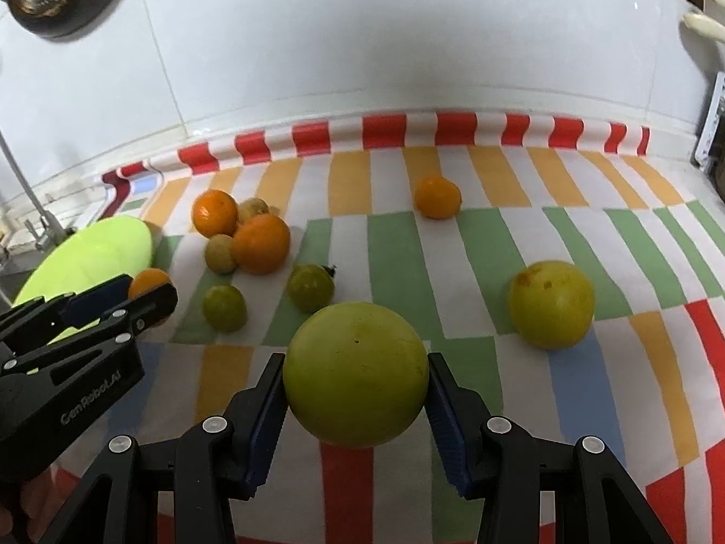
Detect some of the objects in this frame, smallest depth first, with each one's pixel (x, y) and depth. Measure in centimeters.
1. small brown round fruit: [219, 258], 22.7 cm
2. small brown round fruit: [252, 207], 25.5 cm
3. lime green plate: [104, 250], 27.1 cm

